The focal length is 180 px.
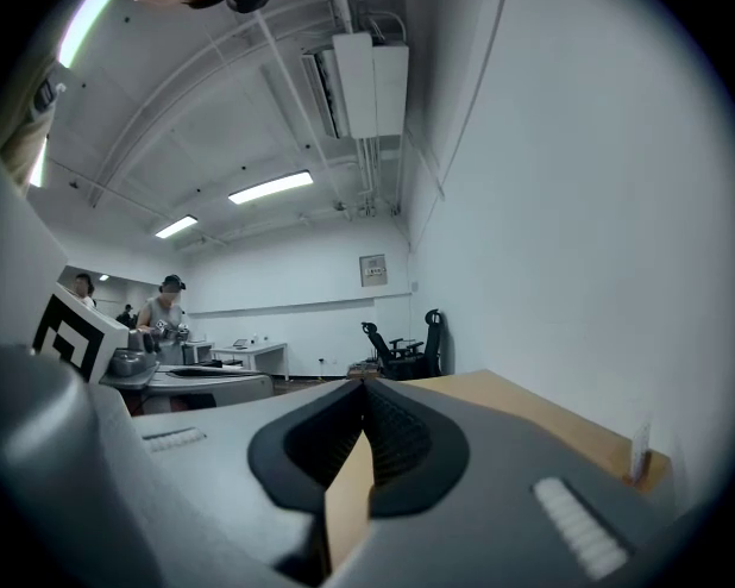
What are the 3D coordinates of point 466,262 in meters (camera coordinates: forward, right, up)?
(1.094, 0.657, 0.207)

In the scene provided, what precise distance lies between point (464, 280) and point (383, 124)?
1.48 m

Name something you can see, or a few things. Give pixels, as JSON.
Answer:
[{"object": "card stand", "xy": [641, 450]}]

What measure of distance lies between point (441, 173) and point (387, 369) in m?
2.08

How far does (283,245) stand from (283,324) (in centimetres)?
143.9

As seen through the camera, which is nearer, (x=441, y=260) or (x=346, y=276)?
(x=441, y=260)

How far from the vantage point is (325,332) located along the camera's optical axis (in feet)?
9.75

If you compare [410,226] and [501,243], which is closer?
[501,243]

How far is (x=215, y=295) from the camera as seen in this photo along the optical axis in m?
3.15

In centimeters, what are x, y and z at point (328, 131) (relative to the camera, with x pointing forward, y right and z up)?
(130.2, -35.5, 149.9)

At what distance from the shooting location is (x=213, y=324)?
124.75 inches

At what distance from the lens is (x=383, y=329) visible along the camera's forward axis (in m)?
2.83

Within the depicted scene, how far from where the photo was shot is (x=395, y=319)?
281.9 cm

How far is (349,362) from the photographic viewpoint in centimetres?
288.9

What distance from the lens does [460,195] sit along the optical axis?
999mm

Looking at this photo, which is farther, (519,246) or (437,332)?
(437,332)

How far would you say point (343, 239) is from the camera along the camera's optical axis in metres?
3.02

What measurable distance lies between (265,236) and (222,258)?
116.4cm
